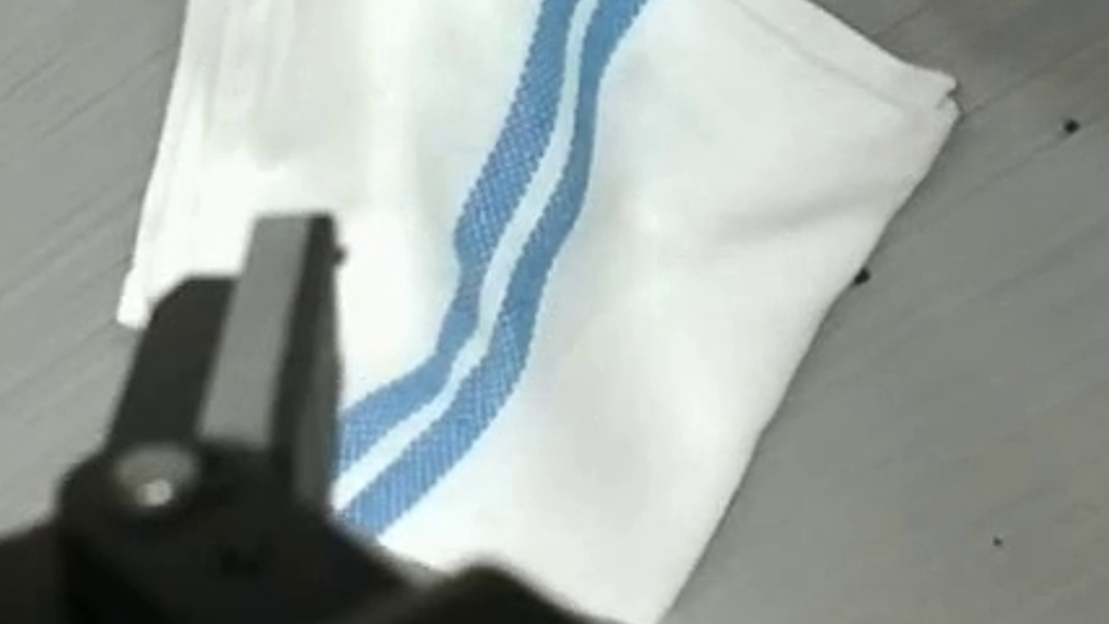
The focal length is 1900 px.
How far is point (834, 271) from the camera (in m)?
0.413
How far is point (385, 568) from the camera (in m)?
0.106
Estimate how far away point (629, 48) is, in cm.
38.8
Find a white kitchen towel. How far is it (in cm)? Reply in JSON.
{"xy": [611, 149], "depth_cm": 39.4}
